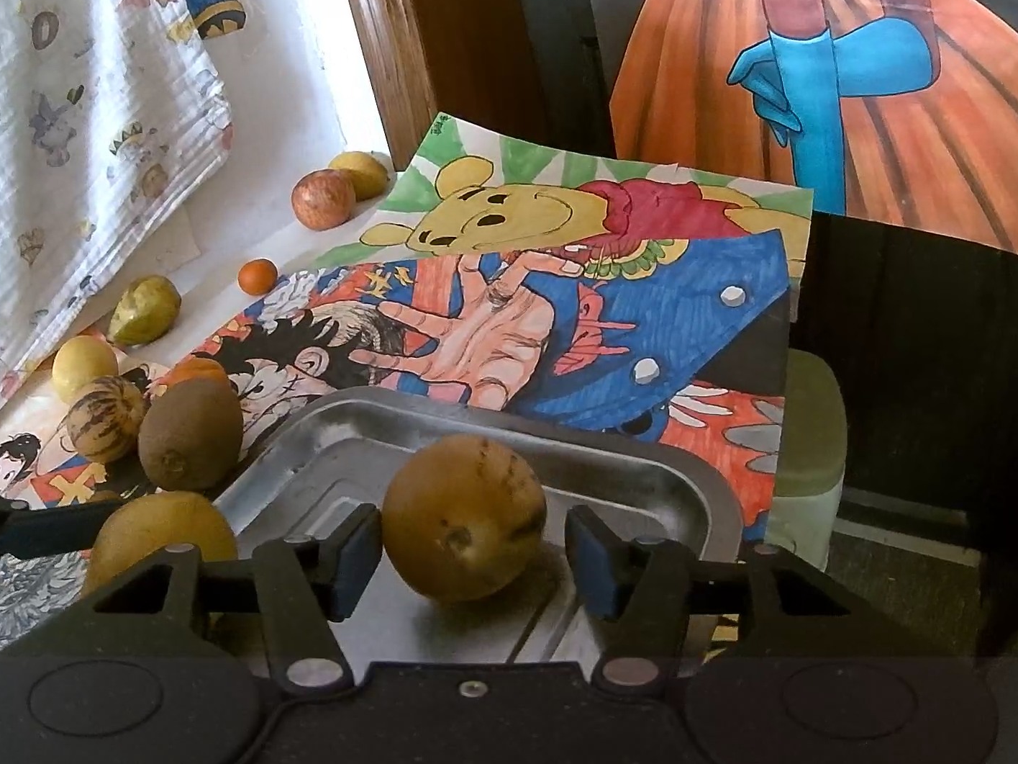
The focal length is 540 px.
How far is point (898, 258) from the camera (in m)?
0.49
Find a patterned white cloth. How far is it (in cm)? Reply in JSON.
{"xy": [62, 110], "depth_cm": 30.6}
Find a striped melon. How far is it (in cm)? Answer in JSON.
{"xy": [106, 415], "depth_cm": 24.7}
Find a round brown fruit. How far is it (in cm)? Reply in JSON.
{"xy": [465, 507], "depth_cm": 12.4}
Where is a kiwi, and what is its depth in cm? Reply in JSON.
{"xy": [193, 429], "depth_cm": 20.7}
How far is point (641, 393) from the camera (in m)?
0.21
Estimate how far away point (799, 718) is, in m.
0.04
